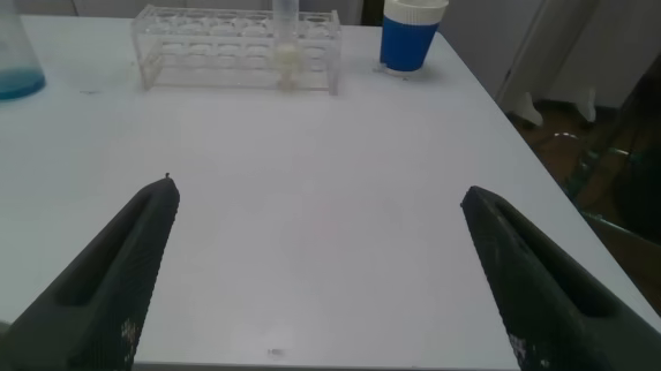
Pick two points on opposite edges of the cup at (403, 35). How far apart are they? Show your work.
True size ≈ 6.1 cm
Opposite edges: (382, 34), (431, 38)
Size in the image = √((431 − 382)² + (38 − 34)²) = 49 px
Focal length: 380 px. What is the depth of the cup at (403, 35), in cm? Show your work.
Distance from the camera = focal length × true size / size in the image = 380 × 6.1 / 49 = 47.3 cm
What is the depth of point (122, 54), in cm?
52.9
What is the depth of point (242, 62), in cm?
47.3
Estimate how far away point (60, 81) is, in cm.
46.9
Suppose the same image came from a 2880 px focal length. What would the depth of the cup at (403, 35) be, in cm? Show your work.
Distance from the camera = focal length × true size / size in the image = 2880 × 6.1 / 49 = 358.5 cm
